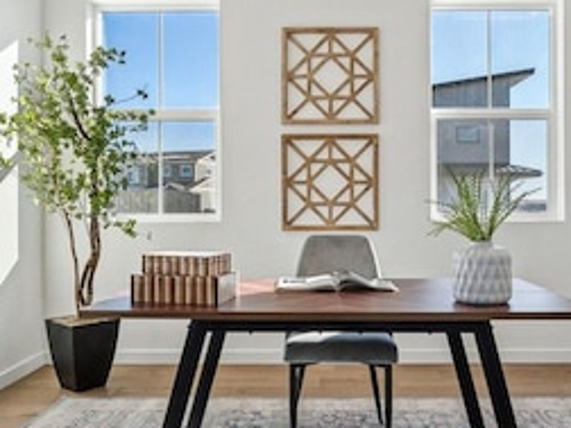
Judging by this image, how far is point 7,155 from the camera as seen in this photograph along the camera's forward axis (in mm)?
3632

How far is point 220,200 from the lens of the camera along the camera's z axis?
4.04 metres

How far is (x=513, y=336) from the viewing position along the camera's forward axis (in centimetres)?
392

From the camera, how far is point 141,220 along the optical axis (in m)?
4.10

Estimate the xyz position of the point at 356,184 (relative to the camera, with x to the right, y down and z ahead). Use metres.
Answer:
(0.47, -0.19, 3.98)

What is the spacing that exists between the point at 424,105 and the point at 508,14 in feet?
2.81

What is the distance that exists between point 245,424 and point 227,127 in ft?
6.23

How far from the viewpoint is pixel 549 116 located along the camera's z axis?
3.99 meters

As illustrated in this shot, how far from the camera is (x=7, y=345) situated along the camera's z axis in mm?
3666

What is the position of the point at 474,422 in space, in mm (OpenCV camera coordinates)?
(738, 803, 2399)

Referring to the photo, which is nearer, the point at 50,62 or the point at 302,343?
the point at 302,343

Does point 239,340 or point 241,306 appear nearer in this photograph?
point 241,306

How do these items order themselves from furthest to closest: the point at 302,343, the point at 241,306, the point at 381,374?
the point at 381,374 > the point at 302,343 > the point at 241,306

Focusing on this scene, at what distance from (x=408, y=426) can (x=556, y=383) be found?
1.17 metres

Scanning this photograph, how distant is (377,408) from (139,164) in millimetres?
2242

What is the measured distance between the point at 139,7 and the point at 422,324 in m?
3.17

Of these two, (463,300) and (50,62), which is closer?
(463,300)

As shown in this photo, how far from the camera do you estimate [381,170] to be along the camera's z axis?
13.0ft

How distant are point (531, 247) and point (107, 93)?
9.53 feet

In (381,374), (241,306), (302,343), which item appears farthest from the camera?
(381,374)

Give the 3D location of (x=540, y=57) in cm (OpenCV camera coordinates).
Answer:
(169, -103, 401)

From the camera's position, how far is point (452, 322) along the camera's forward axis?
1827mm

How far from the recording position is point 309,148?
399 cm
